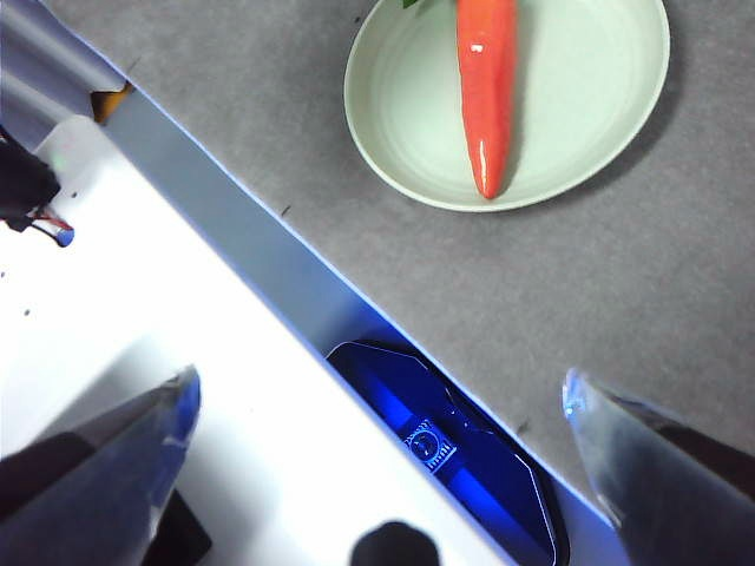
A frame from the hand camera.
Aiming the tool tip at the plate near [593, 56] without moving forward requires 5 inches to the right and 3 inches up.
In the pointing direction, the distance still to close between the jaws and the plate near [593, 56] is 10 inches.
